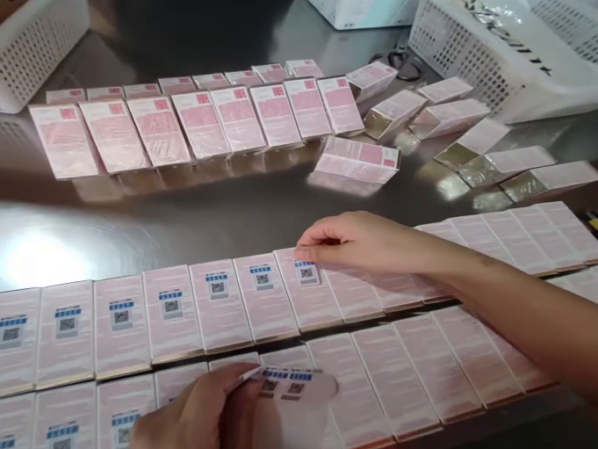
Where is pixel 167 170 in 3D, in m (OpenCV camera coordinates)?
(-0.183, -0.099, 0.365)

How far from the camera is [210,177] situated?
0.397 meters

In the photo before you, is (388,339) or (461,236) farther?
(461,236)

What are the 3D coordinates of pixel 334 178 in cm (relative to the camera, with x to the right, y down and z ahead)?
(4.9, -8.9, 42.0)

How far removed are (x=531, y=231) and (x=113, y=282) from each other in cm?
46.5

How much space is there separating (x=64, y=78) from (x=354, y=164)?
520mm

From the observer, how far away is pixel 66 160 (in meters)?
0.284

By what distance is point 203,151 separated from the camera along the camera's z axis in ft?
1.113

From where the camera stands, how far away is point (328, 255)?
0.243 m

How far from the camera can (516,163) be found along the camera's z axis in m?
0.423

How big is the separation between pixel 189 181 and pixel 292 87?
216mm

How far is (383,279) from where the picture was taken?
28.5cm

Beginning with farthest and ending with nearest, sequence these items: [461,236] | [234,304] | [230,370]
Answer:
[461,236] → [234,304] → [230,370]

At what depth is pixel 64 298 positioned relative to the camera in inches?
8.48

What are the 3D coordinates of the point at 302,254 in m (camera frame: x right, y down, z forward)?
(0.002, 0.037, 0.260)

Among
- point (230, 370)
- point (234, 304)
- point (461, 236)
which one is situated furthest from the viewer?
point (461, 236)

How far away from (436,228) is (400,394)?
220 mm

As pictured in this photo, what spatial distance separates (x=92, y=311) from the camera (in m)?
0.215

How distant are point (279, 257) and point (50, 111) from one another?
322 millimetres

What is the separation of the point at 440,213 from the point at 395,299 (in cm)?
29.4

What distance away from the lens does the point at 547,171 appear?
0.428 metres

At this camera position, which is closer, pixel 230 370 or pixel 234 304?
pixel 230 370

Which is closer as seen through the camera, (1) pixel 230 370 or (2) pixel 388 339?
(1) pixel 230 370
